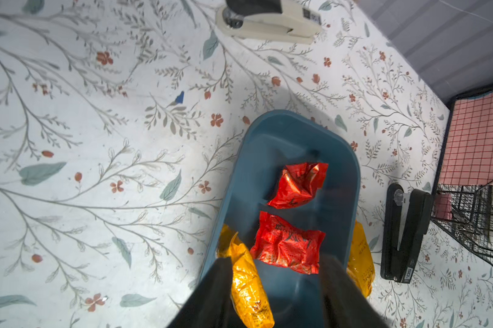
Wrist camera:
Operator: If I stand where the camera is, which way do I move my hand to go from the beige stapler seen at 262,15 to the black stapler seen at 408,208, left or right?
Robot: right
Operator: Camera's view: is rightward or leftward the way to push the black stapler seen at 408,208 so it ends up touching the red sachet seen at 286,246?
Robot: leftward
